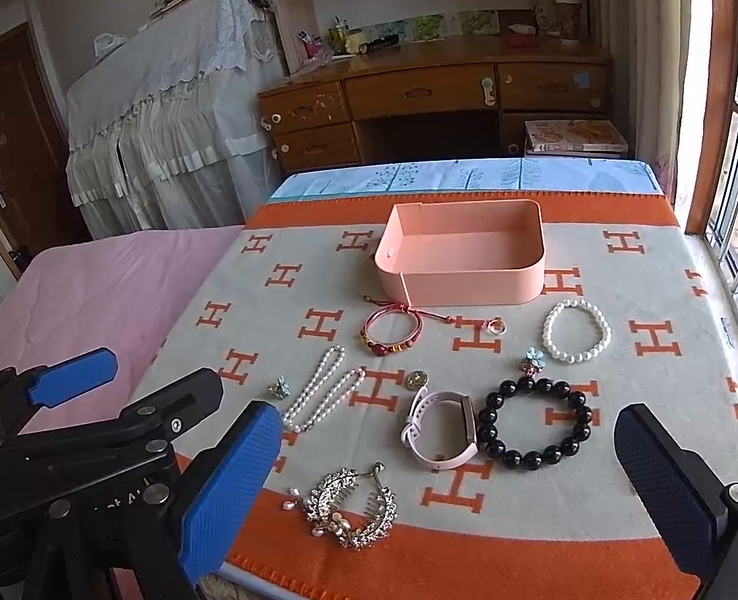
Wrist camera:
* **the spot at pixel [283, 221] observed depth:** 648 millimeters
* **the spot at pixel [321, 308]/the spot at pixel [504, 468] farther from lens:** The spot at pixel [321, 308]
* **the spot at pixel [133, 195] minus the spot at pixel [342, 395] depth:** 1345 millimeters
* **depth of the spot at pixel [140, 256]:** 1037 millimeters
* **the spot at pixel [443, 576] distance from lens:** 234 millimeters
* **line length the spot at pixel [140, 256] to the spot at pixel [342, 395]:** 950 millimeters
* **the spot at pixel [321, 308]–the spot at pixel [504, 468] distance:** 273 millimeters
